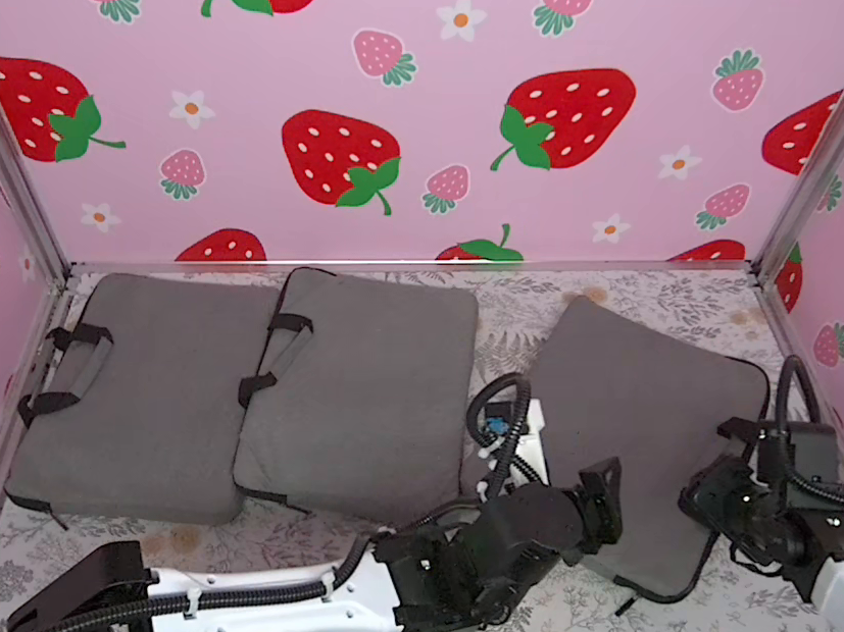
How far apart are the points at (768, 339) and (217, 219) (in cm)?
88.9
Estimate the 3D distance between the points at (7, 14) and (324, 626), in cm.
86.7
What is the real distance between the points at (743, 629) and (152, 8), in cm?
103.9
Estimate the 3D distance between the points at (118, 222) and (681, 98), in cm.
87.2
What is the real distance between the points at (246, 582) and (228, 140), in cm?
77.0
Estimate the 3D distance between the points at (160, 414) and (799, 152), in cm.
99.9
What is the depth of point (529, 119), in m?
1.07
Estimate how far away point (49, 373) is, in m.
1.10
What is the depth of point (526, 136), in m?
1.09
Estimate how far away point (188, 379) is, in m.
1.04
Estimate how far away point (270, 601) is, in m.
0.49
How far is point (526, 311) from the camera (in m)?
1.18
